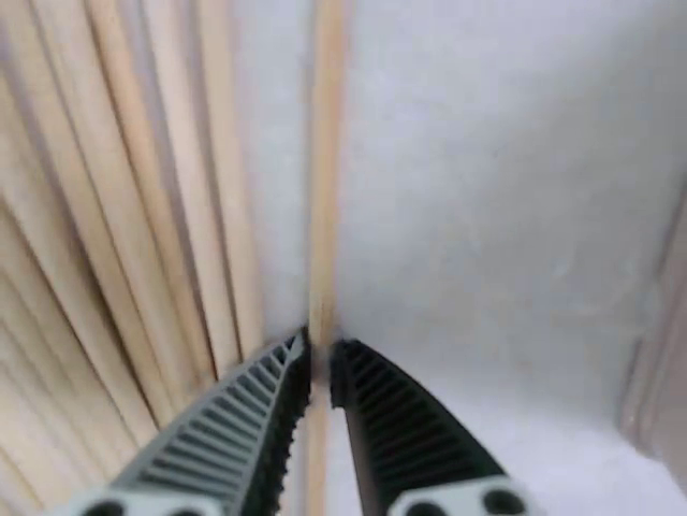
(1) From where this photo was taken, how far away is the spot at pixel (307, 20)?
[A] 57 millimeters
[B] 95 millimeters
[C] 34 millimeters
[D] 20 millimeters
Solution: [B]
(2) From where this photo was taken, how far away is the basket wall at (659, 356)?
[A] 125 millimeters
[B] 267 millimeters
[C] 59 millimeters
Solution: [A]
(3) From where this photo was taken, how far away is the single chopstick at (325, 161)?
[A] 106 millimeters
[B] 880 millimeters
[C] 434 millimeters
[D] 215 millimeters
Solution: [A]
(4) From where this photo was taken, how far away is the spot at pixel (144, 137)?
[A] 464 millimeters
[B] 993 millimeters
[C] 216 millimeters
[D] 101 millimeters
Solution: [D]
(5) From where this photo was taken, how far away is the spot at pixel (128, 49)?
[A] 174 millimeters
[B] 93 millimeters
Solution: [B]
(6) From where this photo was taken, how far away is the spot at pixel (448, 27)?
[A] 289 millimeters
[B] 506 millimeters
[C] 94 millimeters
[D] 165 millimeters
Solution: [C]
